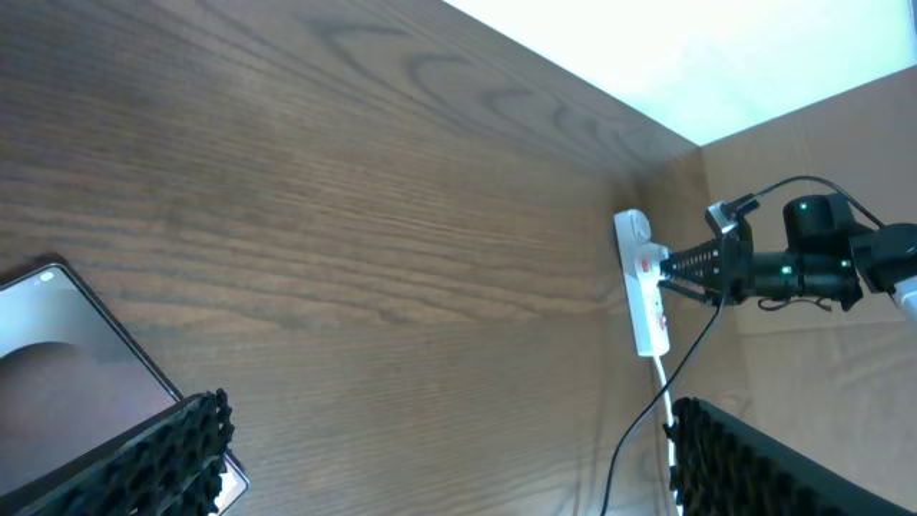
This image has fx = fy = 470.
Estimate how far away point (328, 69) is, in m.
0.39
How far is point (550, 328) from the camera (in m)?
0.53
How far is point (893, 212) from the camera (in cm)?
77.1
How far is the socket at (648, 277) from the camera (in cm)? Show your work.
Real size: about 20.6 cm
Opposite edges: (636, 209), (662, 355)
Size in pixels = sqrt((662 - 636)^2 + (355 - 209)^2) = 148 px
Distance from the camera = focal length * real size / size in pixels = 470 * 20.6 / 148 = 65.4 cm
